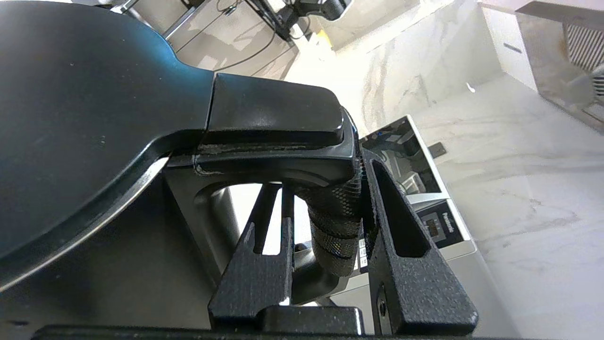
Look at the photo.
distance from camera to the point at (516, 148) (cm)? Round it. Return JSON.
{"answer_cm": 99}

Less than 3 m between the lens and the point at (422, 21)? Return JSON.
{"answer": true}

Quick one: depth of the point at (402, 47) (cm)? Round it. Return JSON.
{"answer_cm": 139}

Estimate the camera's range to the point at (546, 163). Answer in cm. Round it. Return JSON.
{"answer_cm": 88}

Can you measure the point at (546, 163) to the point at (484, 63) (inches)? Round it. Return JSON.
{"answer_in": 27}

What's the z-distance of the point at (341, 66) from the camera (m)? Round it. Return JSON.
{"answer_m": 1.53}

